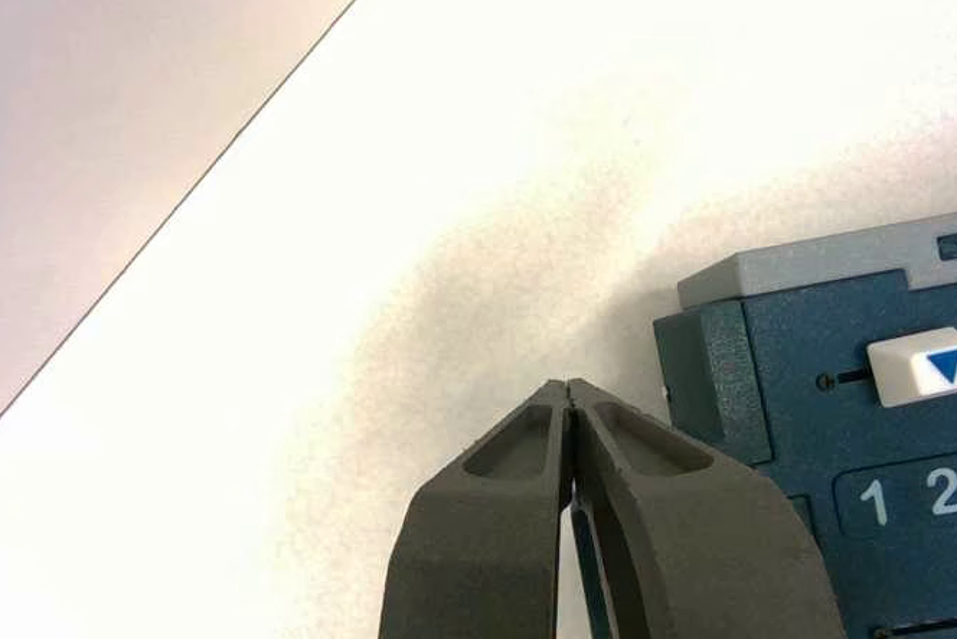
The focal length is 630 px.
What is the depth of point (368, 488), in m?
0.241
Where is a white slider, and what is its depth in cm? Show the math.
Location: (927, 367)
Edges: (919, 332), (933, 397)
Span in the image = √((933 - 919)² + (397 - 332)²) = 66 px
Real span ≈ 1.5 cm
Depth = focal length · real span / span in the image = 630 · 1.5 / 66 = 14.3 cm
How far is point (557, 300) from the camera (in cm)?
24.2
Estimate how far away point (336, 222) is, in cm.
25.1
